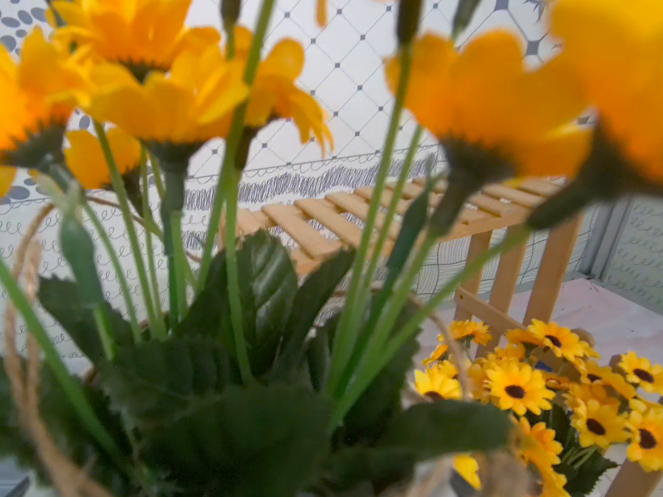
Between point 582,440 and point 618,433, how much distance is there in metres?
0.020

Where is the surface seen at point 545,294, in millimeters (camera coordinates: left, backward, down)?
(-191, -416, 42)

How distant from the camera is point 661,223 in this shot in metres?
0.819

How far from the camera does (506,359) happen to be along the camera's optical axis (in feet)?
1.168

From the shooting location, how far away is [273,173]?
533 millimetres

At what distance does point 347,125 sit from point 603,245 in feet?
1.973

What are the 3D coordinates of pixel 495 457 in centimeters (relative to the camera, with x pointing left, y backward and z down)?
(-3.0, -8.1, 3.8)

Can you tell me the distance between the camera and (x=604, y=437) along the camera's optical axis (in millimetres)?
295

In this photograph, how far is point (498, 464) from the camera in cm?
7.5

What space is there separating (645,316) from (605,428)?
0.543 m

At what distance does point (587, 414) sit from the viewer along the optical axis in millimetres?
305

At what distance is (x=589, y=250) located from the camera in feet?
2.949

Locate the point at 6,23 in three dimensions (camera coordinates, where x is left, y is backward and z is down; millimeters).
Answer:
(334, -341, -221)

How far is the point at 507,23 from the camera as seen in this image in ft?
2.040

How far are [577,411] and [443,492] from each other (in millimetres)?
278

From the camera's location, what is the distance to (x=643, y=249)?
0.843 m

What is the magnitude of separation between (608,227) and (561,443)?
0.692 meters
